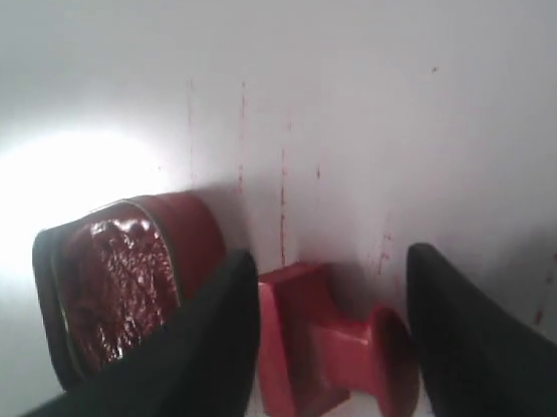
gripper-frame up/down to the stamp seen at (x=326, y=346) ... 1.8 cm down
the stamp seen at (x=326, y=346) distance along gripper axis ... 0.6 cm
